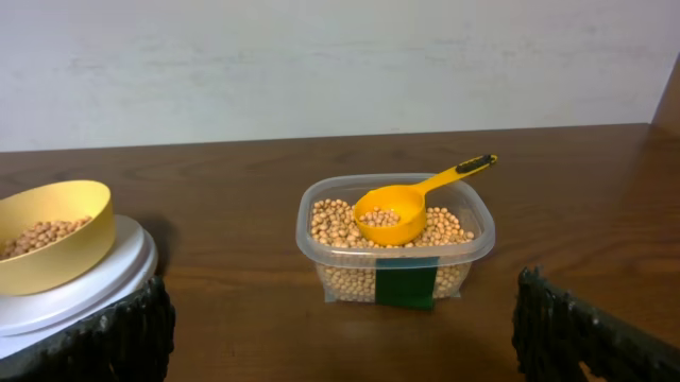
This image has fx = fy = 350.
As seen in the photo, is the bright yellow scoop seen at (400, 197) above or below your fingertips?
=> Above.
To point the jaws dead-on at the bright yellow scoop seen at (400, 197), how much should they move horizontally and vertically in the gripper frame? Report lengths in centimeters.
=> 5.5 cm right, 6.5 cm down.
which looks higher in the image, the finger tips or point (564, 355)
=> The finger tips.
